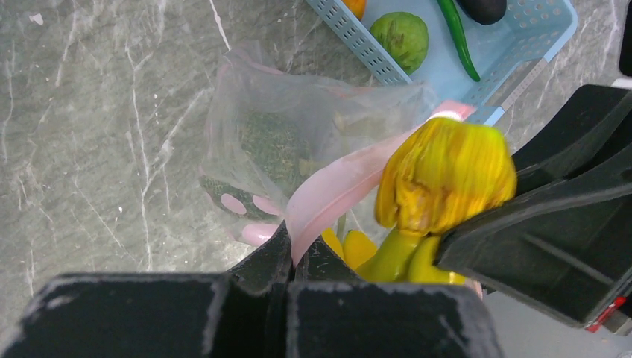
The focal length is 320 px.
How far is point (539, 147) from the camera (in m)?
0.147
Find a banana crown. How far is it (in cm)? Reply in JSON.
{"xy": [443, 175], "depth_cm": 11.2}
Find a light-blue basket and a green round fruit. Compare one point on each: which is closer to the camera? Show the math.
Light-blue basket: pixel (522, 63), depth ≈ 40.2 cm
Green round fruit: pixel (400, 37), depth ≈ 35.1 cm
Depths: 35.1 < 40.2
Closer to the camera: green round fruit
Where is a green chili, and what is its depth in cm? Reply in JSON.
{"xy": [458, 37], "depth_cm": 42.8}
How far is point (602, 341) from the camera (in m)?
0.601
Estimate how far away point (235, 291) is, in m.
0.038
